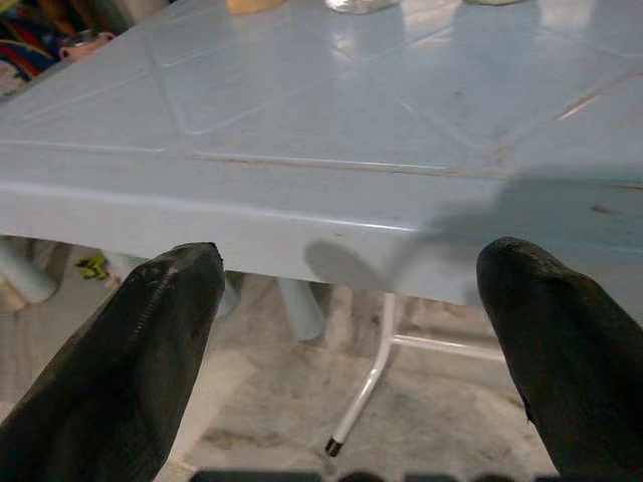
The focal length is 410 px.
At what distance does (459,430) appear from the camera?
2.638 ft

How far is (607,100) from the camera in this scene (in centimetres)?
17.9

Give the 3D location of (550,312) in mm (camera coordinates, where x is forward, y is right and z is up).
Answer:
(72, 40, -13)

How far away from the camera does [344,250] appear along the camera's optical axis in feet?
0.52

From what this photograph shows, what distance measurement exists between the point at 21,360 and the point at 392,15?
1.23 meters

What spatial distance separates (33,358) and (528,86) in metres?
1.28

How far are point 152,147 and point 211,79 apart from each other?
91 millimetres

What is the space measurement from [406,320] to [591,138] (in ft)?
2.75

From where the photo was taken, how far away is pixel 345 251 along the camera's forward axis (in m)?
0.16

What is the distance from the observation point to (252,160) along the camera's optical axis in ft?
0.62

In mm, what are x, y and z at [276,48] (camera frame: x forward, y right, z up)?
(310, -37, 145)

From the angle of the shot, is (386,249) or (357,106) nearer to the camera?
(386,249)

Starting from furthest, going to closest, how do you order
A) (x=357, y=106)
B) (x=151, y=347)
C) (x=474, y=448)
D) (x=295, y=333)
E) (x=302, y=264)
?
(x=295, y=333), (x=474, y=448), (x=357, y=106), (x=302, y=264), (x=151, y=347)

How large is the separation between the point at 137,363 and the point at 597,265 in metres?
0.12

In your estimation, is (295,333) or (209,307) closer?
(209,307)

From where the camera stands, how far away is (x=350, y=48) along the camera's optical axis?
0.28 m

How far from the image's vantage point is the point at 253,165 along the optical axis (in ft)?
0.61

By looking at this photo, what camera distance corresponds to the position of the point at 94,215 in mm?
198

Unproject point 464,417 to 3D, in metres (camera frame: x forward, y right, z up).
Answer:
(0.817, 0.279, -0.354)

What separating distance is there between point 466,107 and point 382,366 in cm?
74.2

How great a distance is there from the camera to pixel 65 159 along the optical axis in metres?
0.22

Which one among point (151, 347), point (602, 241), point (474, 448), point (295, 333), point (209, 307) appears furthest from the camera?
point (295, 333)

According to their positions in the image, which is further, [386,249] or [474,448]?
[474,448]
